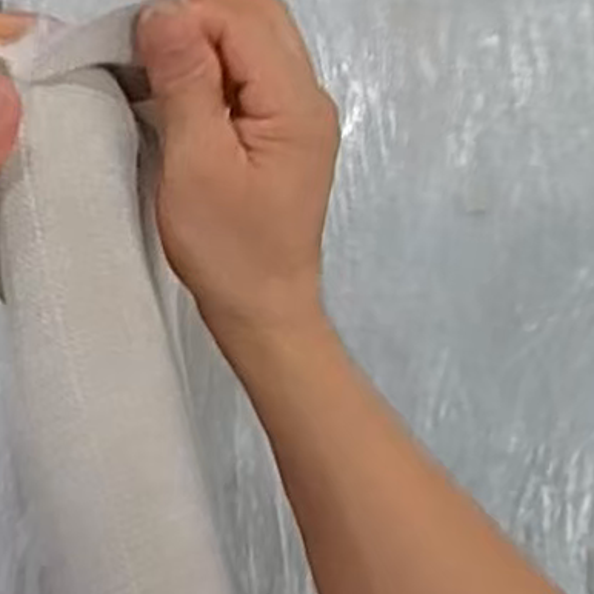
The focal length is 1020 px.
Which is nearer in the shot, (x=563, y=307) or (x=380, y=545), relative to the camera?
(x=380, y=545)

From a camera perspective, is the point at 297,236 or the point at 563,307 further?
the point at 563,307

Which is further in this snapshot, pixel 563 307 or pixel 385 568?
pixel 563 307

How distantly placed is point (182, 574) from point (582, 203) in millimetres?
549

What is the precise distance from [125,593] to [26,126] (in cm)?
17.3

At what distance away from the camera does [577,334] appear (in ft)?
2.636

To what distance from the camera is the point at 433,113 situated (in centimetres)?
83.3

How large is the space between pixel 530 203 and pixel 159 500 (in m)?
0.529

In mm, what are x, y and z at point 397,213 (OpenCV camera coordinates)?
(76, -62, 816)

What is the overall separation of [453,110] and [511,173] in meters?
0.067

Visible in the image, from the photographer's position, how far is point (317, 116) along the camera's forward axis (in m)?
0.403

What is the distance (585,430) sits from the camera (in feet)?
2.580

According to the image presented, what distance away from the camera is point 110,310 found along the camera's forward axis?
375mm

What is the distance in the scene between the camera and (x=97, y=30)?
387mm

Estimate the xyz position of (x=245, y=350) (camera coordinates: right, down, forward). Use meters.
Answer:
(-0.021, 0.022, 0.416)

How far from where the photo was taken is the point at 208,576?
380mm

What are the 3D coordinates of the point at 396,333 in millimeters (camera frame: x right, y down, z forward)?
(75, 29, 797)

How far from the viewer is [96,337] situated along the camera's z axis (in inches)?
14.40

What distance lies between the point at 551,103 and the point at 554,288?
144 mm

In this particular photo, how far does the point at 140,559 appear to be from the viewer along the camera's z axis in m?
0.347

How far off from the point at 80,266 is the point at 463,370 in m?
0.473
